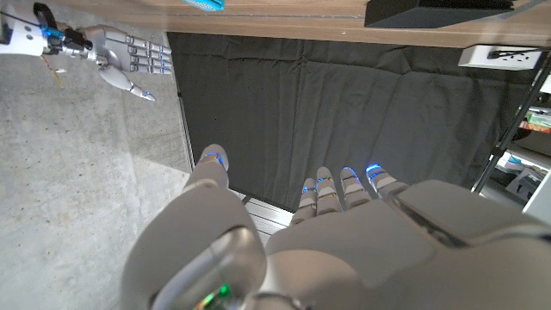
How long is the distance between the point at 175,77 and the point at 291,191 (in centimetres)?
95.7

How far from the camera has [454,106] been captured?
0.70 m

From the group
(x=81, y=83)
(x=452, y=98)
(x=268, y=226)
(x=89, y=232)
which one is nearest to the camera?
(x=452, y=98)

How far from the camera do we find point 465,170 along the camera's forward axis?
2.492 ft

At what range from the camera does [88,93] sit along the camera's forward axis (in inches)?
32.04

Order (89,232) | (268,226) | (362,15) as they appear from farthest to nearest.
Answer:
(268,226) > (89,232) > (362,15)

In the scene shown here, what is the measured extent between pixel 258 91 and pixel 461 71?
2.622 ft

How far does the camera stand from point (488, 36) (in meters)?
0.46

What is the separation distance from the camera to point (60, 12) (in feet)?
2.27

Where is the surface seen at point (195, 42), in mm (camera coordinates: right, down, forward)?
(-430, -598, 1019)

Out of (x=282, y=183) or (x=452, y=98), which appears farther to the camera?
(x=282, y=183)

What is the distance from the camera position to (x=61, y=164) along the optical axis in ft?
2.55

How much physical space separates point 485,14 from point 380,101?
0.50 meters

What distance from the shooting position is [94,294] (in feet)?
3.25

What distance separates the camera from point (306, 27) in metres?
0.57

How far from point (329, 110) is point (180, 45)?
0.89 metres

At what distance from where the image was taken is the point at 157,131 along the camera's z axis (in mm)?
1155

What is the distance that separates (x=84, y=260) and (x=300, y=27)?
1.33 metres

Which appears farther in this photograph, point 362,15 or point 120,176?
point 120,176

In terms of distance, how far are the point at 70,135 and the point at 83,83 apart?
0.20 m

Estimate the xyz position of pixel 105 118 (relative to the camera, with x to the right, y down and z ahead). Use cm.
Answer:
(-79.7, -19.8, 89.0)

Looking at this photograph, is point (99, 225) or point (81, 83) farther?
point (99, 225)

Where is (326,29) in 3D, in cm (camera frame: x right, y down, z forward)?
(15.1, -37.1, 57.1)
